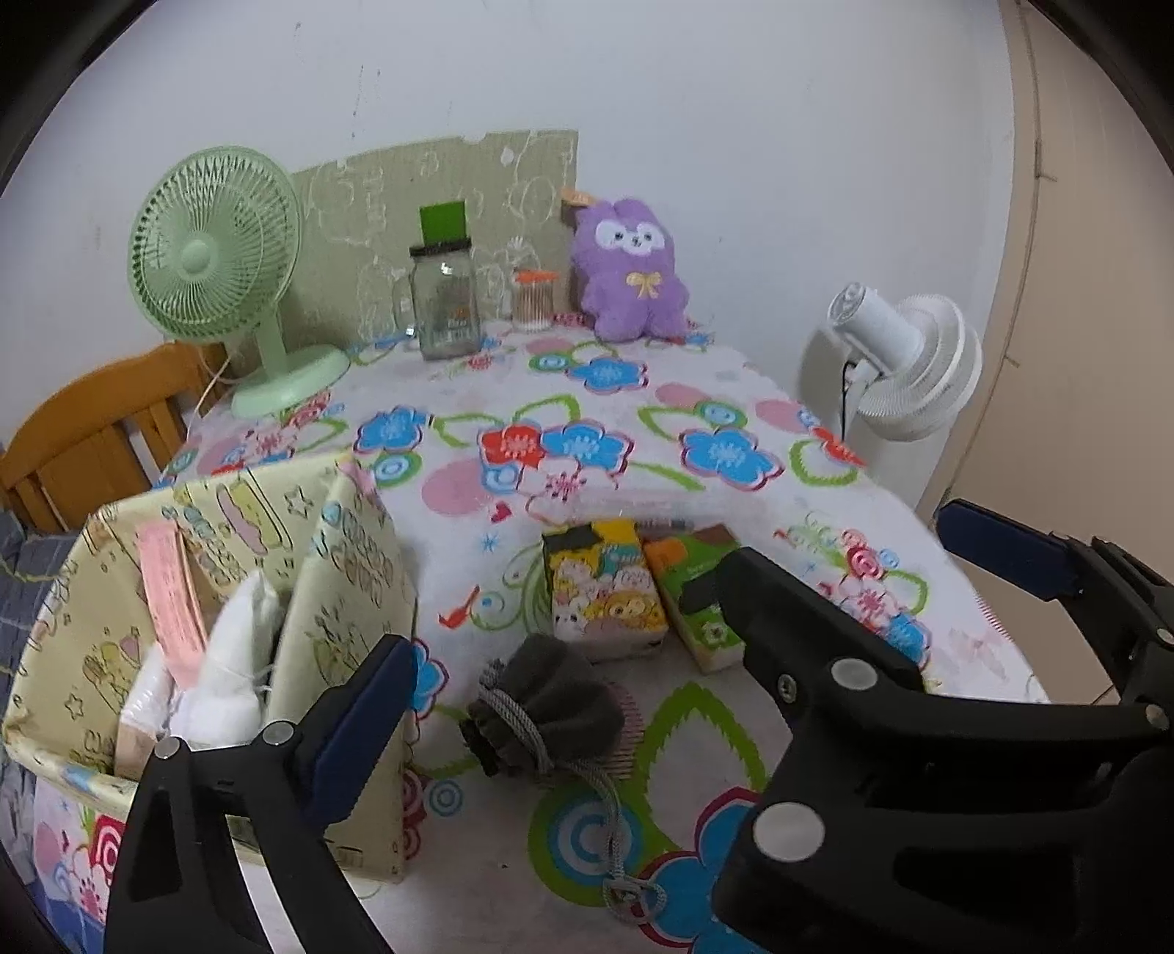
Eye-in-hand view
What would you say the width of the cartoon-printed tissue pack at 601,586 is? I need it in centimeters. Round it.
Around 5 cm

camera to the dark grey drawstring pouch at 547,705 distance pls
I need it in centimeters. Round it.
Around 16 cm

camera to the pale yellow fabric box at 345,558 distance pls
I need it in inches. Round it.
Around 6 in

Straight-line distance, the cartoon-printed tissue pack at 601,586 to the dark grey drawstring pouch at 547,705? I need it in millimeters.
Around 72 mm

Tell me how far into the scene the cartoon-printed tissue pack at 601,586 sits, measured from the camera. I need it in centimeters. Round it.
Around 21 cm

